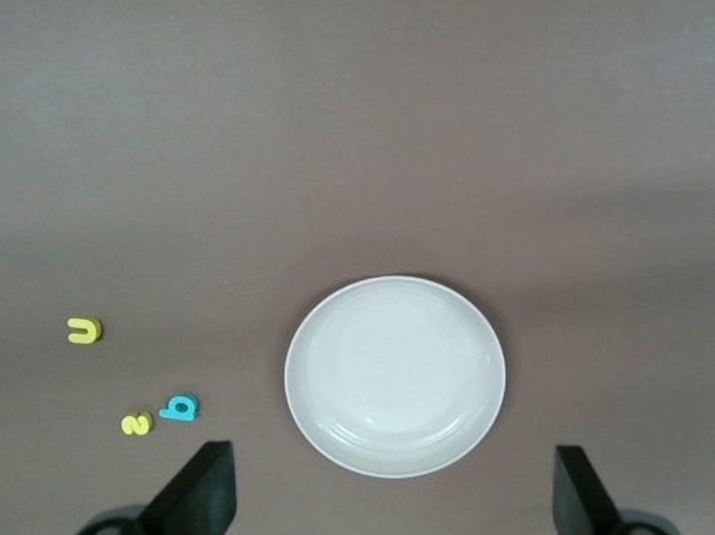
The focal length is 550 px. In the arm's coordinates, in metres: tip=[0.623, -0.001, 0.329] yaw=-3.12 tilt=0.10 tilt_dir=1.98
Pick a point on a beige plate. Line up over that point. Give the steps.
Beige plate: at (395, 375)
Going straight down, the gripper lands at: (404, 247)
Offset right in the image ≈ -0.011 m
Offset up in the image ≈ -0.123 m
Image right, in the arm's axes = (cos(yaw), sin(yaw)) = (cos(-3.12), sin(-3.12)) = (-1.000, -0.022)
Image up, in the arm's axes = (-sin(yaw), cos(yaw)) = (0.022, -1.000)
Move = offset right · image right + offset up · image up = -0.011 · (-1.000, -0.022) + (-0.123) · (0.022, -1.000) = (0.008, 0.123) m
Target = tip + move = (0.623, -0.001) + (0.008, 0.123) = (0.631, 0.122) m
Length of the move = √(0.008² + 0.123²) = 0.123 m
Lined up before the move (within 0.02 m)? 0.123 ≥ 0.02, so no
